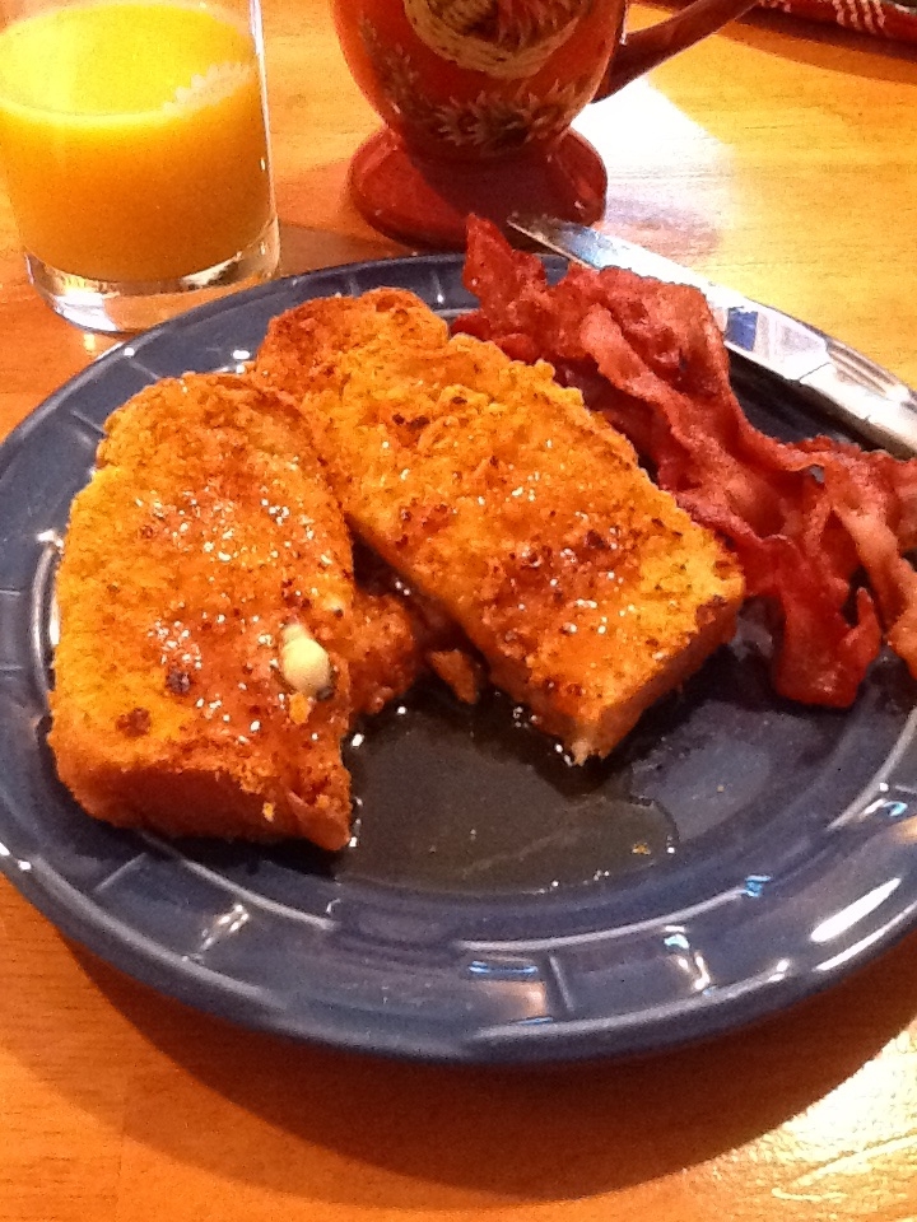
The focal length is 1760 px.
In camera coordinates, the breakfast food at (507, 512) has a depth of 39.3 centimetres.
